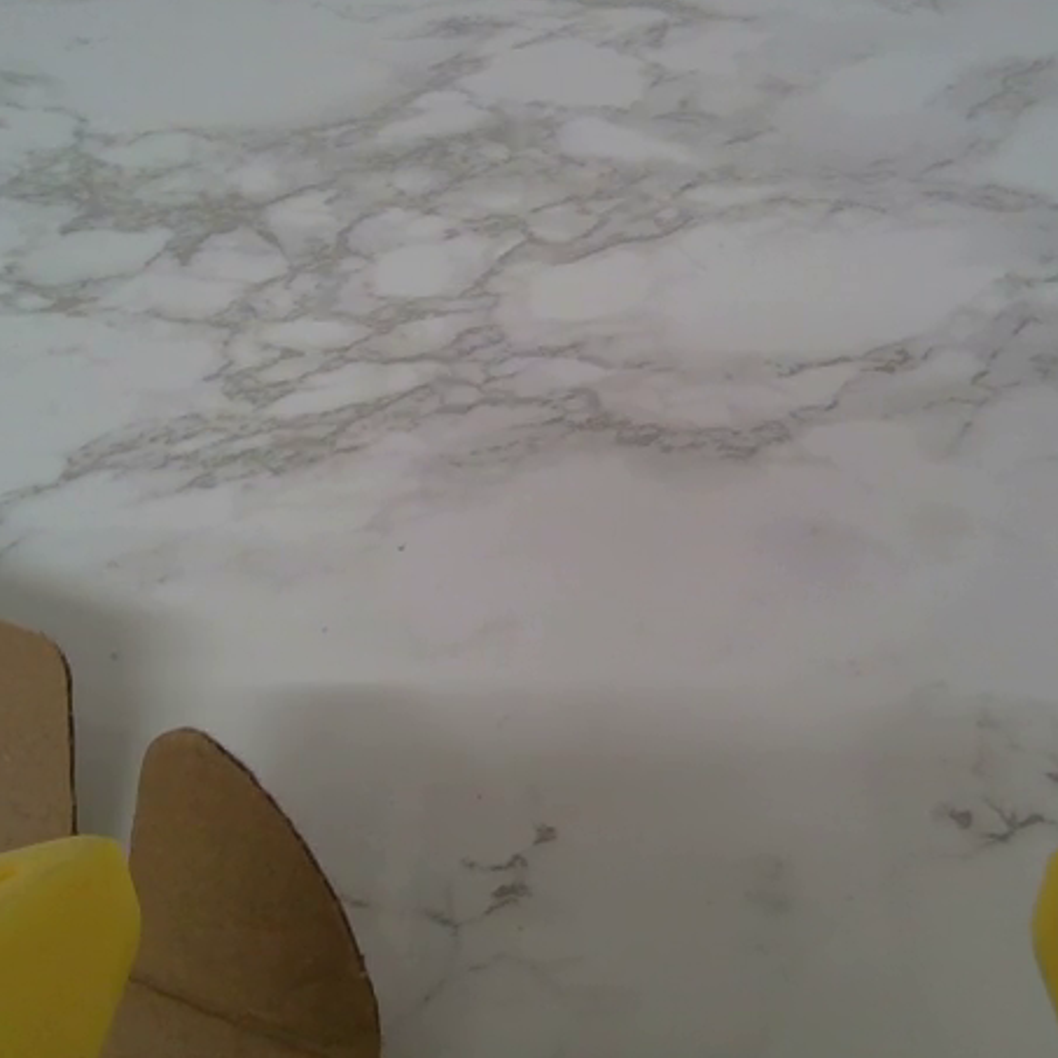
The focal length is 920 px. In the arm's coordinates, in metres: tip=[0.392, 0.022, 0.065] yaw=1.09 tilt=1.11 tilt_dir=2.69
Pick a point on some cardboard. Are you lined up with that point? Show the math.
Cardboard: at (248, 991)
Spot straight below the gripper: (605, 1001)
Error right in the picture ~ -0.049 m
Error up in the picture ~ -0.001 m
Picture right, in the arm's axes = (cos(yaw), sin(yaw)) = (cos(1.09), sin(1.09)) = (0.462, 0.887)
Picture up, in the arm's axes = (-sin(yaw), cos(yaw)) = (-0.887, 0.462)
Move = error right * picture right + error up * picture up = -0.049 * (0.462, 0.887) + (-0.001) * (-0.887, 0.462) = (-0.022, -0.044) m
New position = tip + move = (0.392, 0.022) + (-0.022, -0.044) = (0.370, -0.022) m
Length of the move = sqrt((-0.022)**2 + (-0.044)**2) = 0.049 m
Lined up (within 0.02 m)? 0.049 >= 0.02, so no
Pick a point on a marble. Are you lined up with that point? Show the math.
Marble: at (697, 437)
Spot straight below the gripper: (605, 1001)
Error right in the picture ~ 0.020 m
Error up in the picture ~ 0.109 m
Picture right, in the arm's axes = (cos(yaw), sin(yaw)) = (cos(1.09), sin(1.09)) = (0.462, 0.887)
Picture up, in the arm's axes = (-sin(yaw), cos(yaw)) = (-0.887, 0.462)
Move = error right * picture right + error up * picture up = 0.020 * (0.462, 0.887) + 0.109 * (-0.887, 0.462) = (-0.087, 0.068) m
New position = tip + move = (0.392, 0.022) + (-0.087, 0.068) = (0.305, 0.090) m
Length of the move = sqrt((-0.087)**2 + 0.068**2) = 0.110 m
Lined up (within 0.02 m)? 0.110 >= 0.02, so no
